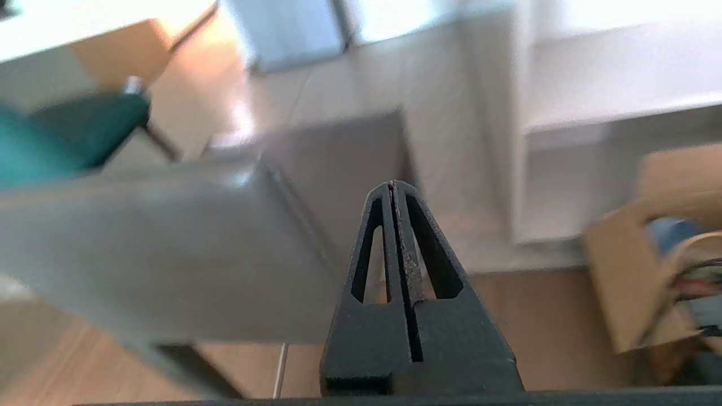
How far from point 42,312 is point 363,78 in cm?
180.7

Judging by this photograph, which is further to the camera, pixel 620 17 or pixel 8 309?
pixel 8 309

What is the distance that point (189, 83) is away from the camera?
282.0 centimetres

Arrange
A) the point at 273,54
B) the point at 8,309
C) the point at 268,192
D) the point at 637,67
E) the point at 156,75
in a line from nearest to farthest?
the point at 268,192, the point at 637,67, the point at 8,309, the point at 273,54, the point at 156,75

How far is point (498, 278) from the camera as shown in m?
0.98

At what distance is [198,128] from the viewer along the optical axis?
2.19 meters

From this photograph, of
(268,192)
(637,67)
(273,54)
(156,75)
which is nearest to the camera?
(268,192)

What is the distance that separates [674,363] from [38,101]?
1891 mm

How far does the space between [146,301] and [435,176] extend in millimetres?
1093

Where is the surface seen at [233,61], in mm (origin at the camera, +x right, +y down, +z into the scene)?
(-1042, -1153, 2888)

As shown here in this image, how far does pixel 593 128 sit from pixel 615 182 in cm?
18.5

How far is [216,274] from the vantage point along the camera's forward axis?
1.040 feet

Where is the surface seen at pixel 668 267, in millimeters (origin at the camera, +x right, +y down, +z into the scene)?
(583, 118, 688)

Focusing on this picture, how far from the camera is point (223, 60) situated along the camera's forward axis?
2.98 metres

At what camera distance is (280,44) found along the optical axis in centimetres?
237.7

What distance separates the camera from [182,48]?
359.5 cm

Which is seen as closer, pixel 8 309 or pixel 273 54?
pixel 8 309

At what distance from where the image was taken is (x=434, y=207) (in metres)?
1.22

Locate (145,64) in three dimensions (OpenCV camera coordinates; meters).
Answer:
(-1.830, -1.189, 3.020)

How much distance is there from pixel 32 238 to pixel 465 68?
5.934 feet

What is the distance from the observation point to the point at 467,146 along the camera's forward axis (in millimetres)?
1385

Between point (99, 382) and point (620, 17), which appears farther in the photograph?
point (99, 382)

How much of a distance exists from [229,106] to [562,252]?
6.736 ft
